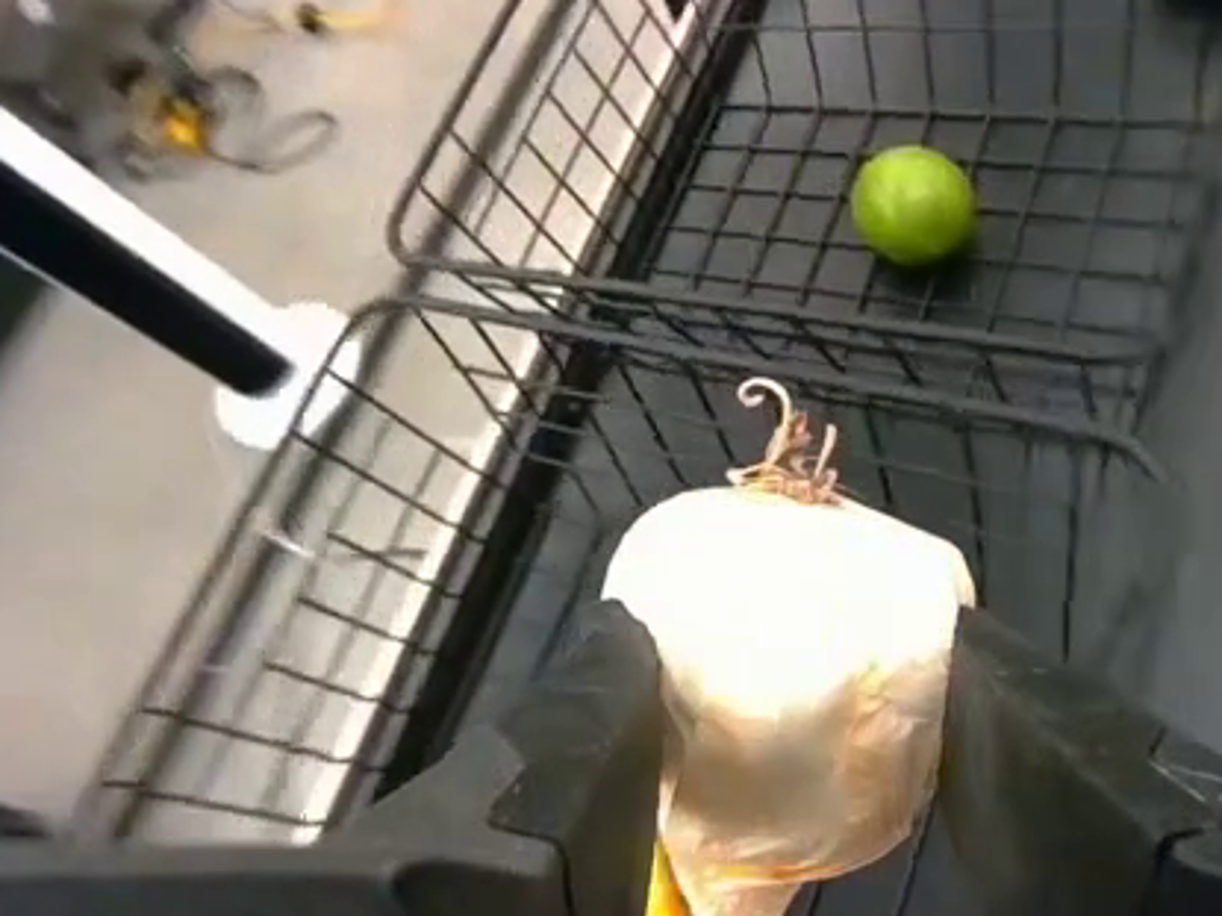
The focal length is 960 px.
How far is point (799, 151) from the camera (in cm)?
46.1
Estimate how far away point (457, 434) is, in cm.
45.7
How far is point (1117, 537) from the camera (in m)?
0.339
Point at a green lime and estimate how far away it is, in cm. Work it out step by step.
Location: (911, 201)
Edge pixels: (886, 150), (940, 258)
Size in pixels = √((940 − 886)² + (258 − 150)²) = 121 px
Physical size ≈ 4.9 cm
Distance from the camera = focal length × physical size / size in pixels = 960 × 4.9 / 121 = 38.9 cm
